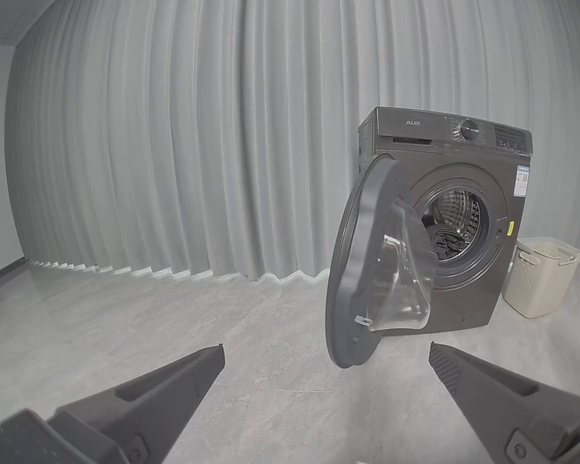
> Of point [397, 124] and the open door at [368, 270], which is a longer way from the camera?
point [397, 124]
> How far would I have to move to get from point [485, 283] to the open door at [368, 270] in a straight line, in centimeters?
73.5 centimeters
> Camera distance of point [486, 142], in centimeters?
47.9 centimeters
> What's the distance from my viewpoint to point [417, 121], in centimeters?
51.7 centimeters
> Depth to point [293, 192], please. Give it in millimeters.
1185 millimeters
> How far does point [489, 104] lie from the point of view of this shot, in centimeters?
81.5 centimeters
